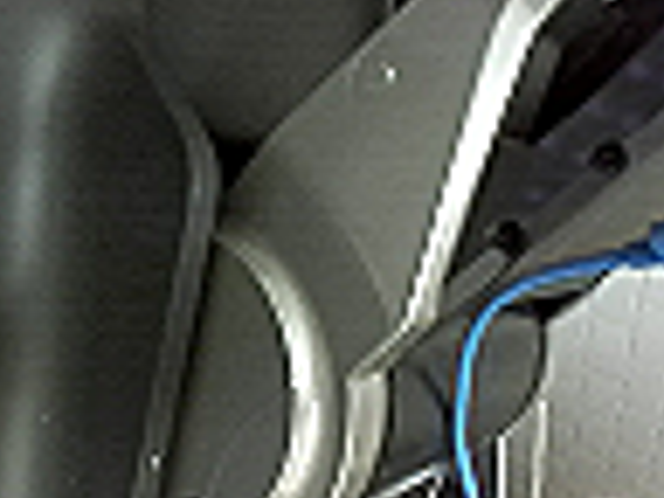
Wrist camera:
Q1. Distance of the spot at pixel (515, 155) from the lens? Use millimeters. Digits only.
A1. 173

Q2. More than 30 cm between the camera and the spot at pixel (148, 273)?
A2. no

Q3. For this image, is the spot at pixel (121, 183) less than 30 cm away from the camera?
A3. yes

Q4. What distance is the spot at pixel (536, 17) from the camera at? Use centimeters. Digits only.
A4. 17.0

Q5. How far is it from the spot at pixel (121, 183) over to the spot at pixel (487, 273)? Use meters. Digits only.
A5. 0.112

